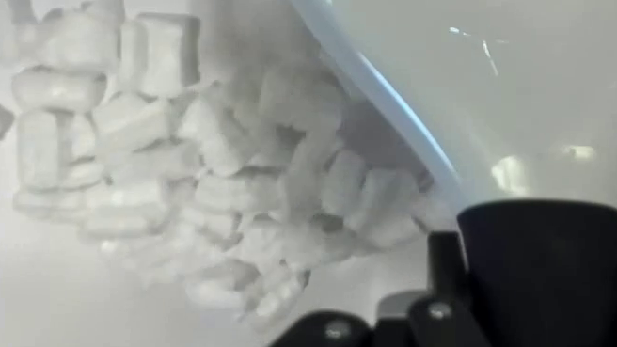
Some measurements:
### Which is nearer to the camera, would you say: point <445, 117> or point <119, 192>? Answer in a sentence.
It looks like point <445, 117> is nearer.

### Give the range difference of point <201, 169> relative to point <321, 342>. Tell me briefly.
Just about 174 millimeters.

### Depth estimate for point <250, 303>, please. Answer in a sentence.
Point <250, 303> sits about 302 millimeters away.

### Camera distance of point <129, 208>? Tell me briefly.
Roughly 286 millimeters.

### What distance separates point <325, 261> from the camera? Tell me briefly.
About 299 millimeters.

